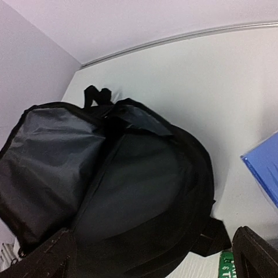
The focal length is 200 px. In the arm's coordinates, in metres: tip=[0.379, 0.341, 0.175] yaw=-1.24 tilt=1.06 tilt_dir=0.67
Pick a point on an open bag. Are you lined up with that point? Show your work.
Open bag: pixel (120, 191)
Where the gripper would land if lowered vertically: (228, 235)
Offset right in the picture ≈ -0.156 m
Offset up in the picture ≈ 0.077 m
Picture right, in the arm's axes = (cos(yaw), sin(yaw)) = (cos(-1.24), sin(-1.24)) = (0.325, -0.946)
Picture up, in the arm's axes = (-sin(yaw), cos(yaw)) = (0.946, 0.325)
Move = offset right * picture right + offset up * picture up = -0.156 * (0.325, -0.946) + 0.077 * (0.946, 0.325) = (0.022, 0.173) m
New position = tip + move = (0.379, 0.341) + (0.022, 0.173) = (0.401, 0.514) m
Distance to move = sqrt(0.022^2 + 0.173^2) = 0.174 m
Lined up (within 0.02 m)? 0.174 >= 0.02, so no
